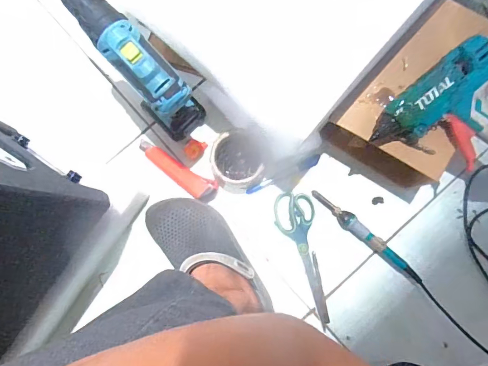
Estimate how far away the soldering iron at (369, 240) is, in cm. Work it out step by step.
Edges: (313, 190), (416, 282)
True size across the line of sight ≈ 21.5 cm
Size in the image = sqrt((416 - 313)^2 + (282 - 190)^2) = 138 px
Focal length ≈ 360 px
Distance = focal length * true size / size in the image = 360 * 21.5 / 138 = 56.1 cm
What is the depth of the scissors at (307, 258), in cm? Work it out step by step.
Edges: (305, 194), (324, 330)
True size across the line of sight ≈ 21.6 cm
Size in the image = sqrt((324 - 305)^2 + (330 - 194)^2) = 137 px
Distance = focal length * true size / size in the image = 360 * 21.6 / 137 = 56.8 cm
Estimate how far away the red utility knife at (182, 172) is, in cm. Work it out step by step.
Edges: (139, 148), (216, 194)
True size across the line of sight ≈ 14.8 cm
Size in the image = sqrt((216 - 139)^2 + (194 - 148)^2) = 90 px
Distance = focal length * true size / size in the image = 360 * 14.8 / 90 = 59.2 cm
